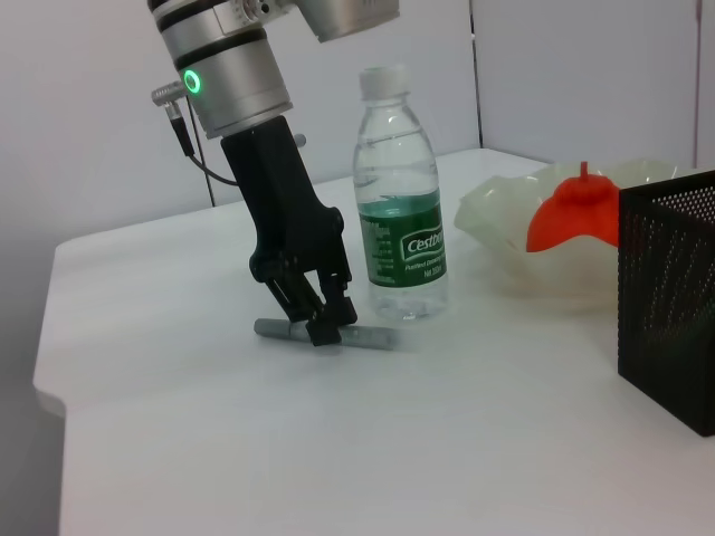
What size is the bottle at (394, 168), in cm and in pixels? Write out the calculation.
Actual span ≈ 17.7 cm
Edges: (383, 68), (411, 320)
Span in the image = √((411 − 383)² + (320 − 68)²) = 254 px
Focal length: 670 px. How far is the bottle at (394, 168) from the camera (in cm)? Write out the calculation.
Distance from the camera = focal length × actual span / span in the image = 670 × 17.7 / 254 = 46.7 cm
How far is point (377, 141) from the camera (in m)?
0.453
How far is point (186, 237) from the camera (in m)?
0.775
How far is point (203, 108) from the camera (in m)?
0.394
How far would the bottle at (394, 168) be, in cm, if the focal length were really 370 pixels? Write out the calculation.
Distance from the camera = focal length × actual span / span in the image = 370 × 17.7 / 254 = 25.8 cm
